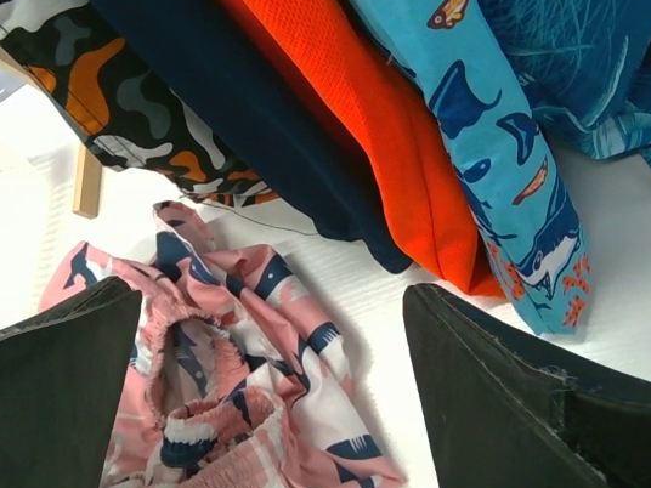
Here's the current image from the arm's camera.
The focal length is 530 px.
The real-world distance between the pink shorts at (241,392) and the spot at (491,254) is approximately 181 mm.
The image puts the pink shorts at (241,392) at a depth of 342 mm.
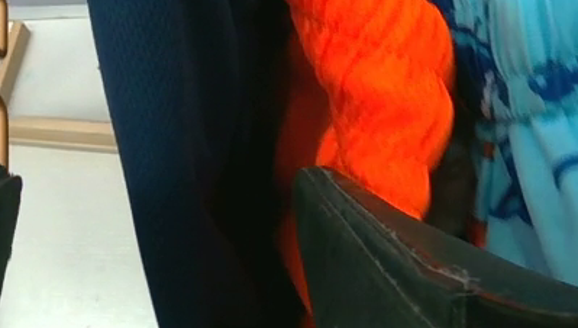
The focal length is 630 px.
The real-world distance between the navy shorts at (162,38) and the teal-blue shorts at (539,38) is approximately 82 mm.
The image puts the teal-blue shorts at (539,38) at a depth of 146 mm.
